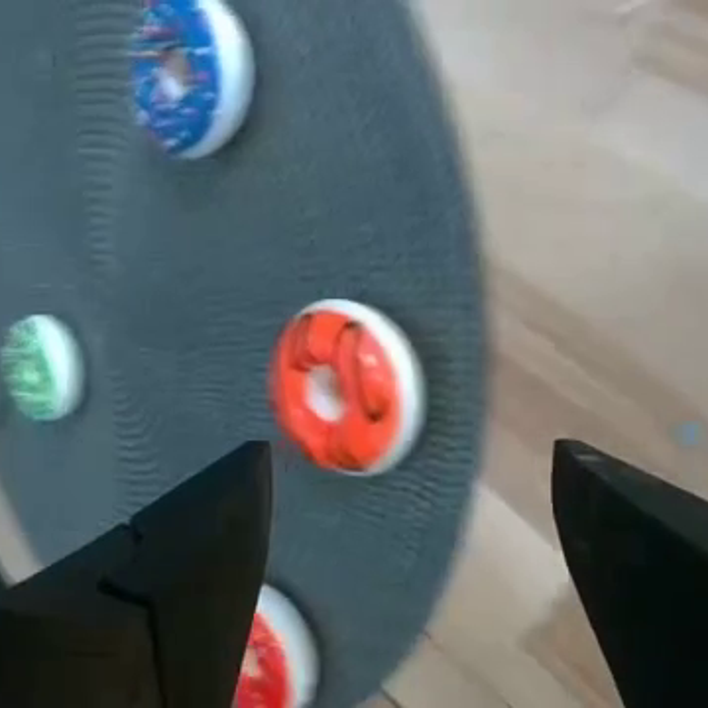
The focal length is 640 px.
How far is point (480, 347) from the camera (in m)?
0.16
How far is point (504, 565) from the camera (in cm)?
17.0
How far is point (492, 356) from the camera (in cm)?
16.1
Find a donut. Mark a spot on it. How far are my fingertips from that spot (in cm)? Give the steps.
Where the fingertips would meet: at (419, 465), depth ≈ 10.9 cm
Donut: at (345, 372), depth ≈ 17.3 cm
Forward = object depth − fingertip depth = 17.3 − 10.9 = 6.4 cm
Right of the fingertips ≈ -1.4 cm
Down from the fingertips ≈ -1.4 cm
Straight-line distance = √(forward² + right² + down²) = √(6.4² + (-1.4)² + (-1.4)²) = 6.7 cm
